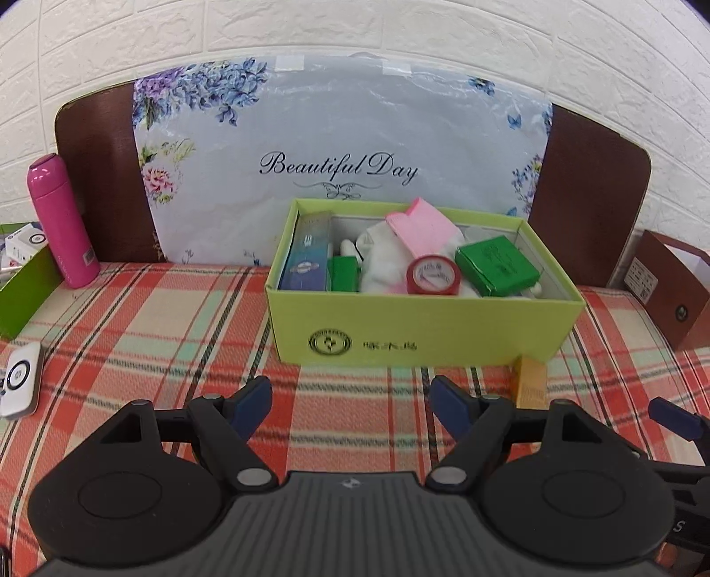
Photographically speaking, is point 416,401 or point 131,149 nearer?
point 416,401

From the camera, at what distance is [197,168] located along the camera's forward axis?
331 mm

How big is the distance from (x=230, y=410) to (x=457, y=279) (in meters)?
0.22

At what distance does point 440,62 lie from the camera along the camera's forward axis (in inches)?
11.03

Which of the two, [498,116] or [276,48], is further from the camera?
[498,116]

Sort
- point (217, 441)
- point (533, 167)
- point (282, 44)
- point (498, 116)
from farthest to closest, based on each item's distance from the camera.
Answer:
point (533, 167) → point (498, 116) → point (282, 44) → point (217, 441)

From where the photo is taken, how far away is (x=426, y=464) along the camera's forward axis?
22.8cm

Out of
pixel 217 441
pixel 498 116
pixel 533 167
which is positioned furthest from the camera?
pixel 533 167

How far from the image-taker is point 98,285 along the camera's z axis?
1.199 feet

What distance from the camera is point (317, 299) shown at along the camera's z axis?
240mm

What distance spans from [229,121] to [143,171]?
131mm

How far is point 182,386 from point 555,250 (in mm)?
488

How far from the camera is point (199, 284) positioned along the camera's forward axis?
375 mm

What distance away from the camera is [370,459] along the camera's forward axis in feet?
0.76

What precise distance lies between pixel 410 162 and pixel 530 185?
0.15 m

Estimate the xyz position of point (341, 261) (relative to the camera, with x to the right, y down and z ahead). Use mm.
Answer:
(-8, -38, 321)

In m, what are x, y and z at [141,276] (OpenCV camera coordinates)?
(-0.281, -0.032, 0.380)

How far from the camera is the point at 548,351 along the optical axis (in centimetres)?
28.7

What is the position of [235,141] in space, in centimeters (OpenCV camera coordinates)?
(-12.5, -17.3, 31.5)

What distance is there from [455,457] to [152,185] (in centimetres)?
42.2

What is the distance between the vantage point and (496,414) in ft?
0.28

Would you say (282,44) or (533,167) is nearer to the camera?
(282,44)

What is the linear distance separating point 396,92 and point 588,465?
0.34 metres
